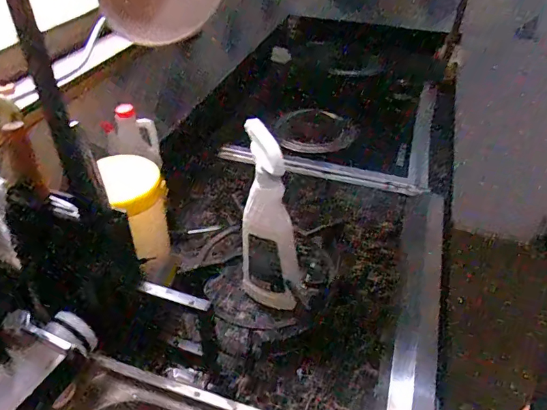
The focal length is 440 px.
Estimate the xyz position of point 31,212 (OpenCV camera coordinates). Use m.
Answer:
(-0.292, 0.009, 0.527)

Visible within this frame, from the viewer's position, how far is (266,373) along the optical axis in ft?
1.917

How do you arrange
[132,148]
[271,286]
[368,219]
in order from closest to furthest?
[368,219] → [271,286] → [132,148]

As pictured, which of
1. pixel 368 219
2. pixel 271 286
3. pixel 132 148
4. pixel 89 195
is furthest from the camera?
pixel 132 148

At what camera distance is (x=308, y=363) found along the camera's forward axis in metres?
0.592

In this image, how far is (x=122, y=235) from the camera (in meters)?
0.567

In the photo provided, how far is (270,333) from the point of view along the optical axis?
607 mm

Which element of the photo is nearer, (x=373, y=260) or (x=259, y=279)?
(x=373, y=260)

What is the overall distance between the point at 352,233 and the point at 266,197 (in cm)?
12.2

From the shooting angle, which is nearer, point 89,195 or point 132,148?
point 89,195

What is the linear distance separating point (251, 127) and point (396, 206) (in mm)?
205

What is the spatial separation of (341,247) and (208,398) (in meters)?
0.258

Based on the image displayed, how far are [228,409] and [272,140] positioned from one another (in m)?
0.336

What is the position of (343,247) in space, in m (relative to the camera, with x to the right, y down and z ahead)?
(0.093, 0.057, 0.587)

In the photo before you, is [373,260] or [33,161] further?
[373,260]

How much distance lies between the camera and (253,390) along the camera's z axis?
0.570 meters

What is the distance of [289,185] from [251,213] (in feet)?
0.207

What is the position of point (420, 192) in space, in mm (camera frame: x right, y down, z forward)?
(179, -15, 536)

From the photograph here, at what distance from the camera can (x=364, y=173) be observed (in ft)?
1.753

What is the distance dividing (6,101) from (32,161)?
2.80 inches

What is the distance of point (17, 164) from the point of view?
0.510 m

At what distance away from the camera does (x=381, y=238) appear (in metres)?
0.574

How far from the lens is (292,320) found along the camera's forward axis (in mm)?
609
